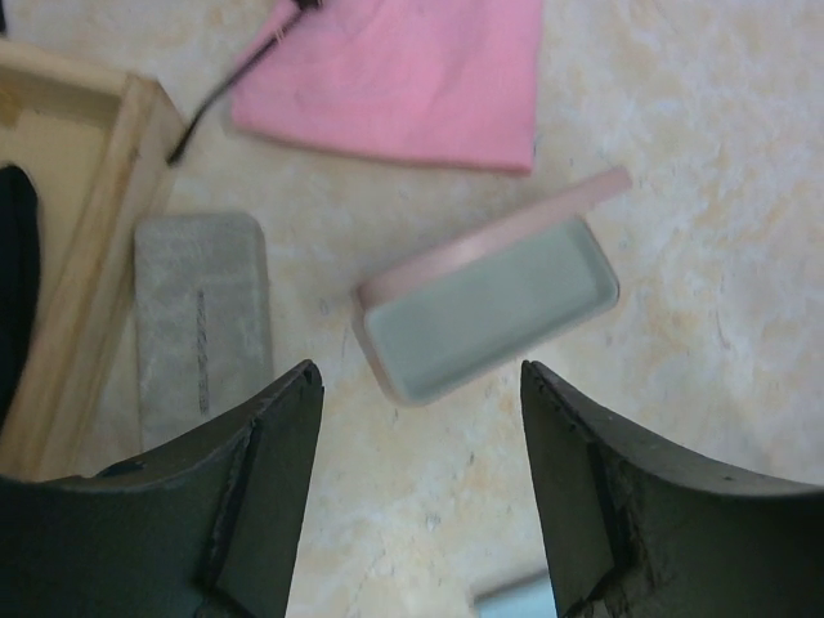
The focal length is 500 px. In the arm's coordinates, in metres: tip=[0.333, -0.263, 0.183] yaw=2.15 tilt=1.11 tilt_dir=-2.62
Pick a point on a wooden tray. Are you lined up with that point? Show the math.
Wooden tray: pixel (90, 129)
Spot straight below the gripper: (392, 404)
Offset right in the picture ~ -0.188 m
Offset up in the picture ~ 0.161 m
Picture right, in the arm's axes = (cos(yaw), sin(yaw)) = (cos(2.15), sin(2.15)) = (-0.547, 0.837)
Picture up, in the arm's axes = (-sin(yaw), cos(yaw)) = (-0.837, -0.547)
Move = offset right * picture right + offset up * picture up = -0.188 * (-0.547, 0.837) + 0.161 * (-0.837, -0.547) = (-0.032, -0.245) m
Goal = tip + move = (0.333, -0.263) + (-0.032, -0.245) = (0.301, -0.508) m
Distance to move = sqrt((-0.032)**2 + (-0.245)**2) = 0.247 m
Lined up (within 0.02 m)? 0.247 >= 0.02, so no
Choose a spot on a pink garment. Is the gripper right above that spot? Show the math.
Pink garment: pixel (399, 80)
Spot straight below the gripper: (392, 404)
Offset right in the picture ~ -0.001 m
Offset up in the picture ~ 0.205 m
Picture right, in the arm's axes = (cos(yaw), sin(yaw)) = (cos(2.15), sin(2.15)) = (-0.547, 0.837)
Picture up, in the arm's axes = (-sin(yaw), cos(yaw)) = (-0.837, -0.547)
Move = offset right * picture right + offset up * picture up = -0.001 * (-0.547, 0.837) + 0.205 * (-0.837, -0.547) = (-0.171, -0.113) m
Goal = tip + move = (0.333, -0.263) + (-0.171, -0.113) = (0.162, -0.376) m
Distance to move = sqrt((-0.171)**2 + (-0.113)**2) = 0.205 m
Lined up (within 0.02 m)? 0.205 >= 0.02, so no
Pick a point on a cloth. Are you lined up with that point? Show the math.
Cloth: pixel (18, 198)
Spot straight below the gripper: (392, 404)
Offset right in the picture ~ -0.215 m
Offset up in the picture ~ 0.110 m
Picture right, in the arm's axes = (cos(yaw), sin(yaw)) = (cos(2.15), sin(2.15)) = (-0.547, 0.837)
Picture up, in the arm's axes = (-sin(yaw), cos(yaw)) = (-0.837, -0.547)
Move = offset right * picture right + offset up * picture up = -0.215 * (-0.547, 0.837) + 0.110 * (-0.837, -0.547) = (0.026, -0.240) m
Goal = tip + move = (0.333, -0.263) + (0.026, -0.240) = (0.359, -0.503) m
Distance to move = sqrt(0.026**2 + (-0.240)**2) = 0.241 m
Lined up (within 0.02 m)? 0.241 >= 0.02, so no
